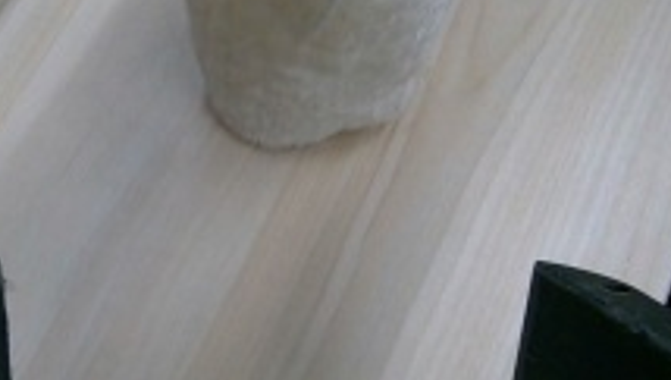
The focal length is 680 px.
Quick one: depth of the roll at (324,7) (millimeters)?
It's about 131 mm away.
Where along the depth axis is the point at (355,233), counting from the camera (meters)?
The depth is 0.194 m.
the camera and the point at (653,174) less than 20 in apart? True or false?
True
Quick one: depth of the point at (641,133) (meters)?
The point at (641,133) sits about 0.220 m away.
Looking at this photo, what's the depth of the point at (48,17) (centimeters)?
Roughly 20.3 cm from the viewpoint.
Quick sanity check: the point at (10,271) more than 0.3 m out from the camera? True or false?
False
